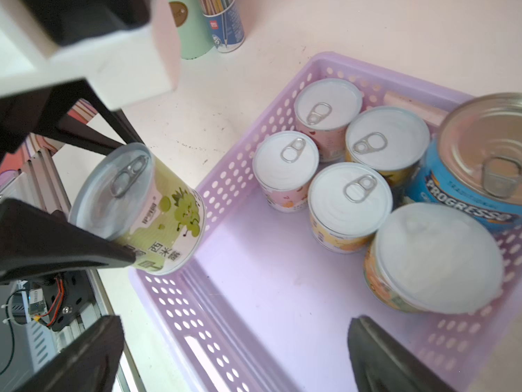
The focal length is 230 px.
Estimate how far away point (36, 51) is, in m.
0.066
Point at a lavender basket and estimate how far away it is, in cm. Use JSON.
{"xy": [254, 311], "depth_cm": 27.6}
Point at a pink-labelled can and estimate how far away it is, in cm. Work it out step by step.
Pixel: (286, 156)
Opposite edges: (253, 162), (312, 177)
Size in the image = sqrt((312 - 253)**2 + (177 - 162)**2) = 61 px
Physical size ~ 7.3 cm
Distance from the camera = focal length * physical size / size in the image = 230 * 7.3 / 61 = 27.5 cm
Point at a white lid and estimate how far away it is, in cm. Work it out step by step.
Pixel: (351, 210)
Opposite edges: (330, 229), (370, 168)
Size in the image = sqrt((370 - 330)**2 + (229 - 168)**2) = 73 px
Physical size ~ 7.3 cm
Distance from the camera = focal length * physical size / size in the image = 230 * 7.3 / 73 = 23.0 cm
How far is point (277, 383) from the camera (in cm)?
24.1
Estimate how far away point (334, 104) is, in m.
0.283
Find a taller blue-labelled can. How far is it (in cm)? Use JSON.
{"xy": [502, 167], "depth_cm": 16.5}
